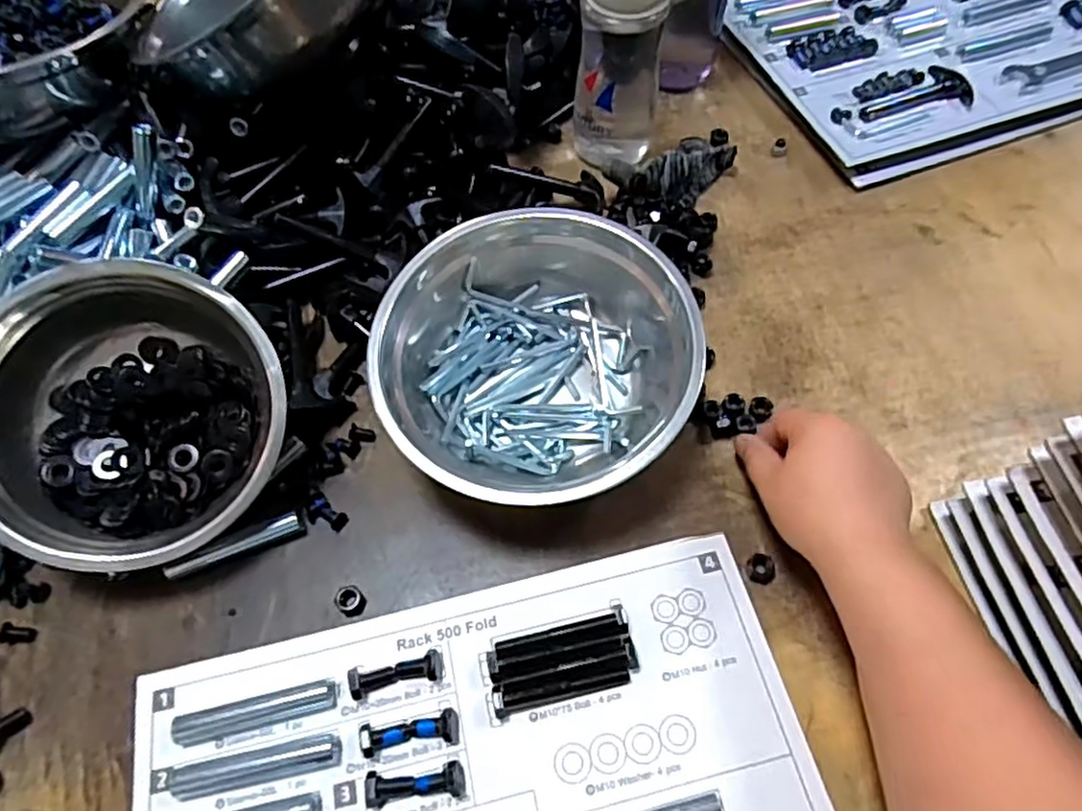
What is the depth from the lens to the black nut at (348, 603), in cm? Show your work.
Edge pixels: (333, 600), (366, 600)
True size across the line of sight ≈ 2.1 cm
Size in the image = 366 − 333 = 33 px
Focal length ≈ 680 px
Depth = focal length × true size / size in the image = 680 × 2.1 / 33 = 43.3 cm
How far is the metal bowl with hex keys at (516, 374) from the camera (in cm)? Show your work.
Edge pixels: (367, 357), (707, 357)
True size across the line of sight ≈ 23.5 cm
Size in the image = 707 − 367 = 340 px
Depth = focal length × true size / size in the image = 680 × 23.5 / 340 = 47.0 cm
